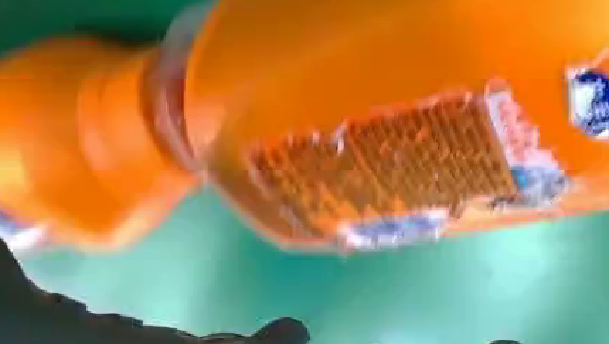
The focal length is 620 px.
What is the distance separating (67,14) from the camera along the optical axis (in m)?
0.233

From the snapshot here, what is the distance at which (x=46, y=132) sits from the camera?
0.215 metres

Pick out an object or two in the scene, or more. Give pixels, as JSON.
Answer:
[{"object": "bottle", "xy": [574, 88]}]

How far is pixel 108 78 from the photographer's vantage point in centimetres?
20.8

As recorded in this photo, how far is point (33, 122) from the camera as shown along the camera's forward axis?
0.215 m
